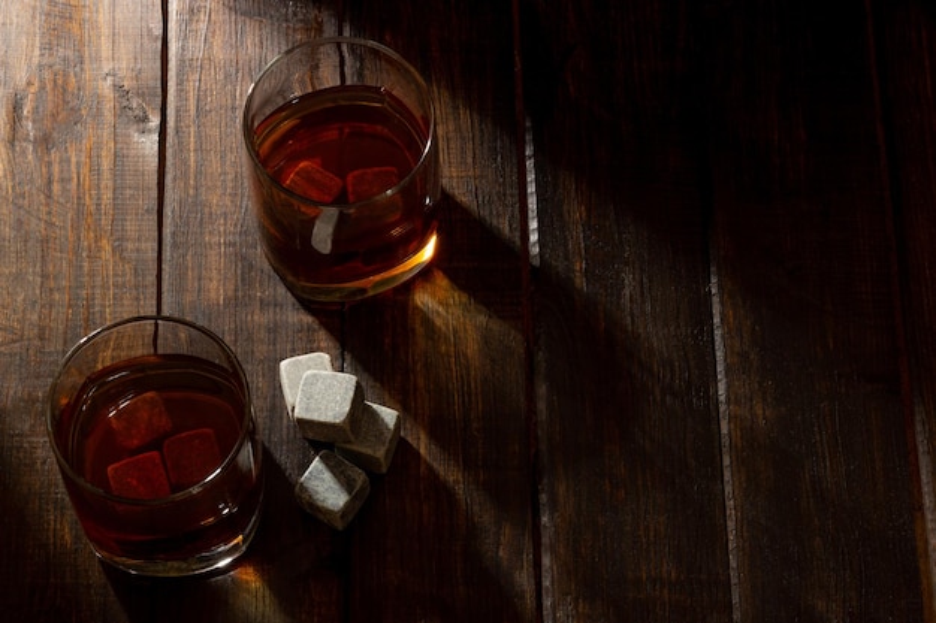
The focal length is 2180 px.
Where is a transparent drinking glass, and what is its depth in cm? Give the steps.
Location: (341, 169)
Edges: (332, 38), (350, 301)
Size in pixels = √((350 − 332)² + (301 − 38)²) = 264 px
True size ≈ 11.0 cm
Distance = focal length × true size ÷ size in pixels = 2180 × 11.0 ÷ 264 = 90.8 cm
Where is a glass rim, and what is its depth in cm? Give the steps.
Location: (183, 492)
Edges: (50, 439), (248, 386)
Size in pixels = √((248 − 50)² + (439 − 386)²) = 205 px
True size ≈ 7.9 cm
Distance = focal length × true size ÷ size in pixels = 2180 × 7.9 ÷ 205 = 84.0 cm
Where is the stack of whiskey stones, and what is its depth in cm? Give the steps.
Location: (341, 434)
Edges: (317, 353), (353, 517)
Size in pixels = √((353 − 317)² + (517 − 353)²) = 168 px
True size ≈ 6.9 cm
Distance = focal length × true size ÷ size in pixels = 2180 × 6.9 ÷ 168 = 89.5 cm
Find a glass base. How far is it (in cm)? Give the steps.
Location: (190, 563)
Edges: (100, 559), (251, 540)
Size in pixels = √((251 − 100)² + (559 − 540)²) = 152 px
True size ≈ 6.2 cm
Distance = focal length × true size ÷ size in pixels = 2180 × 6.2 ÷ 152 = 88.9 cm
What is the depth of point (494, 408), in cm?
92.3
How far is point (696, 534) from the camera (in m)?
0.912
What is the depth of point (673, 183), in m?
0.953
